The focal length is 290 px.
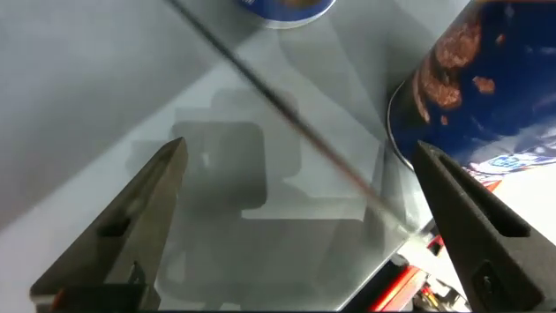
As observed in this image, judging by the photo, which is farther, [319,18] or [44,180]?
[319,18]

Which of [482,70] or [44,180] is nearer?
[482,70]

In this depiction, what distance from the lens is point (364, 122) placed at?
0.483ft

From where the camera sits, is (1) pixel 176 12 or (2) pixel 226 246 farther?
(1) pixel 176 12

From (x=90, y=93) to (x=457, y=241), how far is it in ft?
0.594

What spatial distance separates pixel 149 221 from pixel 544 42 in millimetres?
115

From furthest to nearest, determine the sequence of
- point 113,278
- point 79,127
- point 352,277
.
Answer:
point 79,127
point 352,277
point 113,278

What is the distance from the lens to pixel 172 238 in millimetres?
132

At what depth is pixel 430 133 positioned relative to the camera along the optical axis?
0.119 metres

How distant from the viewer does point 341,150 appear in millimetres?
143

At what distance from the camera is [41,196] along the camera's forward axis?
0.456 feet

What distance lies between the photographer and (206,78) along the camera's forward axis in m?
0.157

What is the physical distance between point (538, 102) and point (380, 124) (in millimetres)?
72

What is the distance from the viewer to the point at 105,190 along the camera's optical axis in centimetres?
13.9

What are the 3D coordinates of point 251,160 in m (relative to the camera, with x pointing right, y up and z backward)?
(-0.013, -0.002, -0.143)

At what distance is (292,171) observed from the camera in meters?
0.141

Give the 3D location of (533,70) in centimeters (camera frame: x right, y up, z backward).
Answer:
(6.4, 2.1, -7.3)

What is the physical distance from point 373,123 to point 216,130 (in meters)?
0.079

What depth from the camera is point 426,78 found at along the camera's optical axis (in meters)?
0.114

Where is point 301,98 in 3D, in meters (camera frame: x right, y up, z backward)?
(0.012, 0.030, -0.152)

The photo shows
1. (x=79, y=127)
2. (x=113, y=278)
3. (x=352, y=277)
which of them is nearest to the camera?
(x=113, y=278)

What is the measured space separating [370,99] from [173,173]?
103mm

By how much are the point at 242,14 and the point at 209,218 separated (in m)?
0.116
